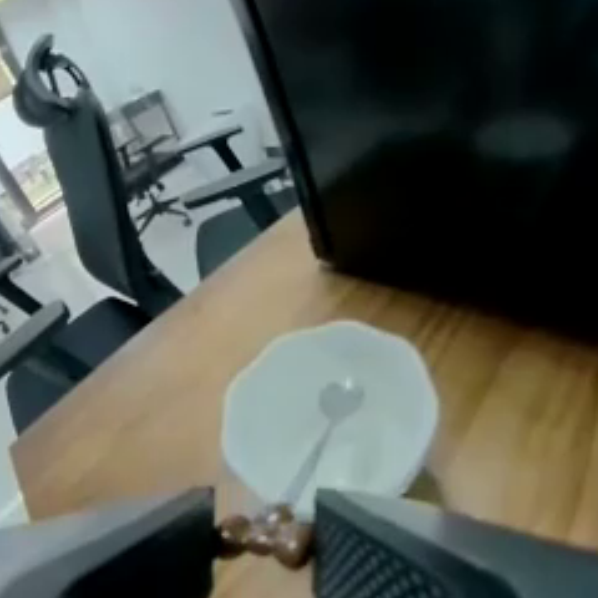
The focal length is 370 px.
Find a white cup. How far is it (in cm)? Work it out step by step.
Pixel: (384, 377)
Edges: (220, 426), (437, 398)
Apparent size = √((437 - 220)² + (426 - 398)²) = 219 px
Actual size ≈ 10.4 cm
Depth = focal length × actual size / apparent size = 370 × 10.4 / 219 = 17.6 cm
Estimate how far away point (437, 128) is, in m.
0.21
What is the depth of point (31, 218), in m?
4.28
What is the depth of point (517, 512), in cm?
17.1
